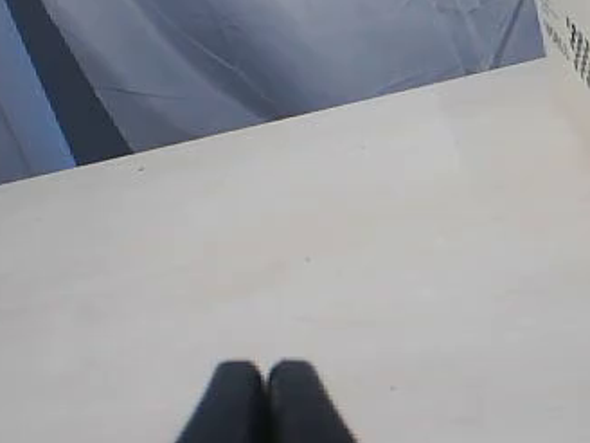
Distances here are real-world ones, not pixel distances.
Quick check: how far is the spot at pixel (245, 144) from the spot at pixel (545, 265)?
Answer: Around 0.292 meters, point to point.
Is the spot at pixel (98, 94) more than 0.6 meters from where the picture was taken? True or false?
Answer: true
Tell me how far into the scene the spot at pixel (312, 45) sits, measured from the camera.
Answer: Maybe 0.873 meters.
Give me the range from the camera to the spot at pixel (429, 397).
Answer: The depth is 0.404 meters.
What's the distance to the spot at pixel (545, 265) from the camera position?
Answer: Estimated at 0.464 meters.
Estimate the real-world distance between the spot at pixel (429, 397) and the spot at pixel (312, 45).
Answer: roughly 0.534 meters
